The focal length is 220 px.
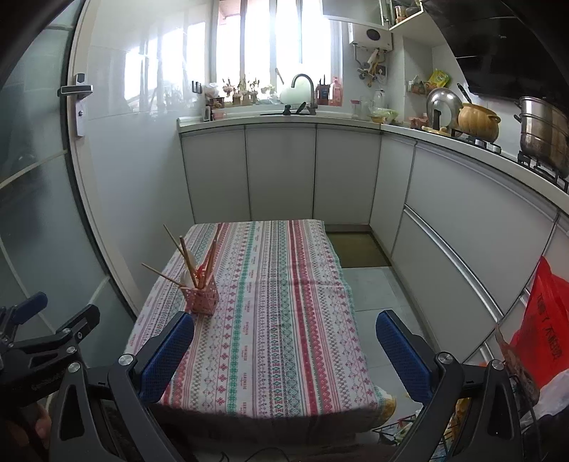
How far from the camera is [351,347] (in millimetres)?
466

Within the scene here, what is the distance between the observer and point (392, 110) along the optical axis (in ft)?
3.732

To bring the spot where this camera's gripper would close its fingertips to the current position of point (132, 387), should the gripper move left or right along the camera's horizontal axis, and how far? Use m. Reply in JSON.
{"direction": "left", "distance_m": 0.057}

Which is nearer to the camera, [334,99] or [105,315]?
[105,315]

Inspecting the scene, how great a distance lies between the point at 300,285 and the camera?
64.4 cm

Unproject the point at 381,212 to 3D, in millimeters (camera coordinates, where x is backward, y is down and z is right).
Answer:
(-1256, -233, 590)

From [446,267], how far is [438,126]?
0.874 m

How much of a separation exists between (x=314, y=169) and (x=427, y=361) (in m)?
1.296

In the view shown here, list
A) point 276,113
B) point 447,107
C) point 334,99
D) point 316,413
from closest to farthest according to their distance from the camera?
point 316,413
point 447,107
point 276,113
point 334,99

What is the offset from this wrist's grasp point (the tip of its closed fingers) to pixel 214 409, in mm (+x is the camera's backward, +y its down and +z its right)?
(-210, 285, -145)

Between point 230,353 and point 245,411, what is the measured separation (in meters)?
0.148

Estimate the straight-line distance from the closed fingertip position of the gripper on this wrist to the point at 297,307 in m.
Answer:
0.463

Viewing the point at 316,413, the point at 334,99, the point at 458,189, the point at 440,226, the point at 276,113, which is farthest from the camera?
the point at 334,99

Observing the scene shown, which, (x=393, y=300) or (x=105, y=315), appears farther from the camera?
(x=393, y=300)

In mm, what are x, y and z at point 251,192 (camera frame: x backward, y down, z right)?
(-1322, -355, -212)

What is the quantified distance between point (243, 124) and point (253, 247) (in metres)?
0.757

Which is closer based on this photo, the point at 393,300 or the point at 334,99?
the point at 393,300

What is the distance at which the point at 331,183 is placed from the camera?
1298 millimetres

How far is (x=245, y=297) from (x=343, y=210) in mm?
1026

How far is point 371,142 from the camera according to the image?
114.2 centimetres

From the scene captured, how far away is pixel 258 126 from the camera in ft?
3.578

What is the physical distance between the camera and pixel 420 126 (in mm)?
1137

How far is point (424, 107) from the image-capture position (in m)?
1.127

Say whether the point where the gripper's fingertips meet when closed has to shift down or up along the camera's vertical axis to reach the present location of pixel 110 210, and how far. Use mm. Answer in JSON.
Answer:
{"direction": "up", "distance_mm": 178}

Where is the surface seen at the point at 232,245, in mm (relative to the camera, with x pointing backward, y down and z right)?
(-833, -19, -207)

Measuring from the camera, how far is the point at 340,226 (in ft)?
4.850

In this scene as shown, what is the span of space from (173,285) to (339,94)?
1784 mm
